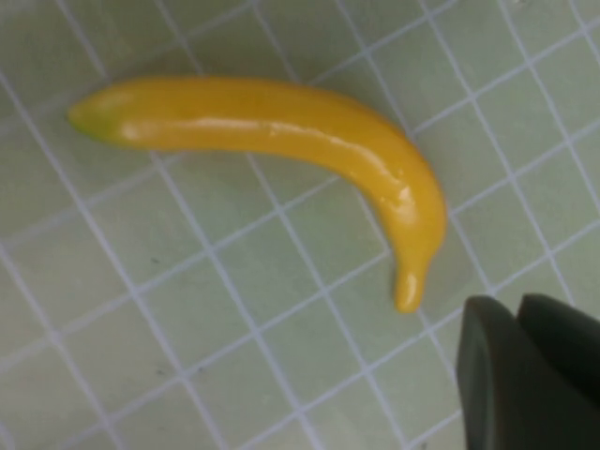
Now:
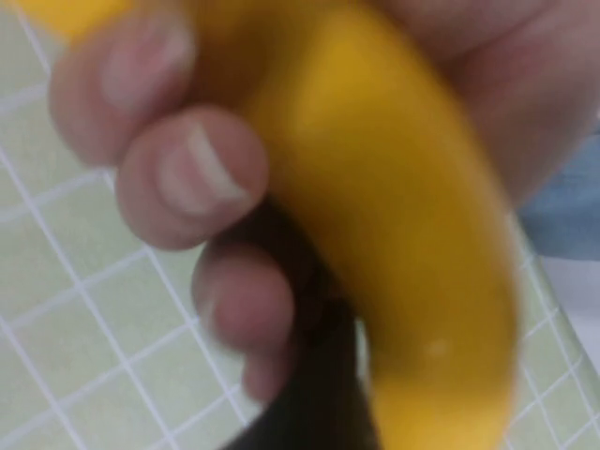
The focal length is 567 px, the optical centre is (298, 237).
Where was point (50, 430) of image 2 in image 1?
out of view
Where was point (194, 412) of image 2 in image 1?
out of view
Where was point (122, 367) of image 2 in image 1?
out of view
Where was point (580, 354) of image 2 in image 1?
out of view
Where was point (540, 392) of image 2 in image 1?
out of view
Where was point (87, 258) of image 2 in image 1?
out of view
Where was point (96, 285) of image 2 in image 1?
out of view
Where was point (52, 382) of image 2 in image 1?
out of view
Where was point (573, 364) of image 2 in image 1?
out of view
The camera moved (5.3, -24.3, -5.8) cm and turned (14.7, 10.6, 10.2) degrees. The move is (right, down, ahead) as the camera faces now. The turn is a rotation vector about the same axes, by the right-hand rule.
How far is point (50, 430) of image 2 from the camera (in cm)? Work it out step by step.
In image 1: out of view, so can't triangulate
Depth by eye ≈ 35.8 cm
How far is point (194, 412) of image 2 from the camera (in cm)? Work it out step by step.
In image 1: out of view, so can't triangulate
Depth by eye ≈ 39.8 cm
